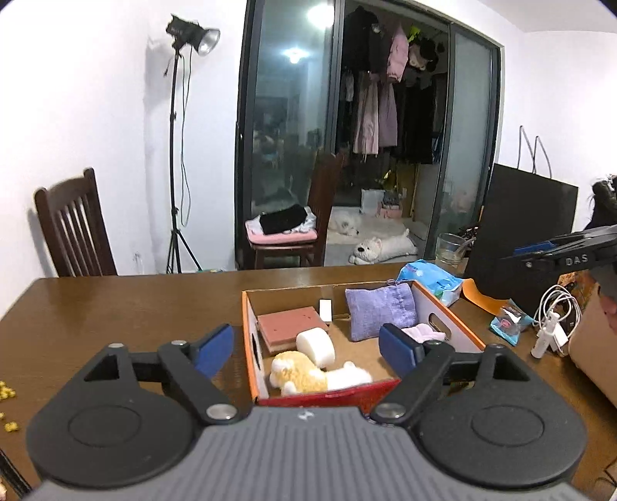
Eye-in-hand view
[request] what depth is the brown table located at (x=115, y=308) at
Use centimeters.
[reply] about 46.6 cm
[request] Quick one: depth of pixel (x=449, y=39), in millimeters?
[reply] about 1666 mm
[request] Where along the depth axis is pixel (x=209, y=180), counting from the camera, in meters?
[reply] about 1.674 m
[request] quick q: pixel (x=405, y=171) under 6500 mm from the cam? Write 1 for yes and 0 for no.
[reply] 1
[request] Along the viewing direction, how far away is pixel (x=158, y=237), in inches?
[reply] about 68.4 in
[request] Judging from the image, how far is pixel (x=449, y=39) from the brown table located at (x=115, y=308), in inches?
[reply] about 108.1 in
